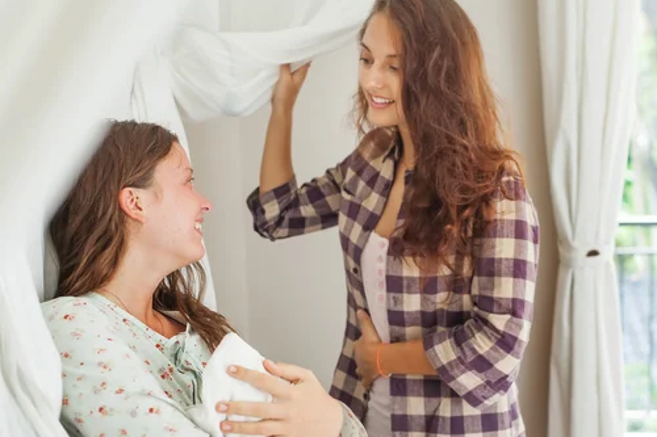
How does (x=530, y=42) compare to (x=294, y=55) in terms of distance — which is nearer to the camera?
(x=294, y=55)

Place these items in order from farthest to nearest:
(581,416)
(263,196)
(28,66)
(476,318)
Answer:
(581,416) → (263,196) → (476,318) → (28,66)

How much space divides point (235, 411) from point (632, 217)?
1908mm

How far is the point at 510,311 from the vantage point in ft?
5.11

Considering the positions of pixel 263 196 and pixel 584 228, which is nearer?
pixel 263 196

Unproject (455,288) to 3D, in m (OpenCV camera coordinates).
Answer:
(0.25, 0.14, 1.61)

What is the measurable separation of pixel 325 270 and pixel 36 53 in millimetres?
1893

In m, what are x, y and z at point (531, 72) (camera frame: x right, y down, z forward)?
(0.58, -0.42, 2.38)

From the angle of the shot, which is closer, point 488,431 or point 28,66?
point 28,66

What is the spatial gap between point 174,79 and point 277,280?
98 cm

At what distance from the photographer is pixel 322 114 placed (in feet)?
7.90

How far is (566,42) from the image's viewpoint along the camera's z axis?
2226 mm

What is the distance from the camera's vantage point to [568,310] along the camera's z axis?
7.57ft

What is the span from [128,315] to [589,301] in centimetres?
147

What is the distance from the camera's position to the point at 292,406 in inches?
44.8

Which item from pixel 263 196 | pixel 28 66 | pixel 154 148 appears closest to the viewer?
pixel 28 66

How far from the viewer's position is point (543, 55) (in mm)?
2287

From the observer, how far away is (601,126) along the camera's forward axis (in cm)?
224

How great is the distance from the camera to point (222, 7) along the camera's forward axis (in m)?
1.57

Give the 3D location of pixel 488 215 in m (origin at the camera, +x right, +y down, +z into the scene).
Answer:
(0.30, 0.00, 1.56)

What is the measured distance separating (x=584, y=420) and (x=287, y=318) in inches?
35.1

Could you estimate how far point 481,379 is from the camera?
1573mm

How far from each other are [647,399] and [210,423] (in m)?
2.07
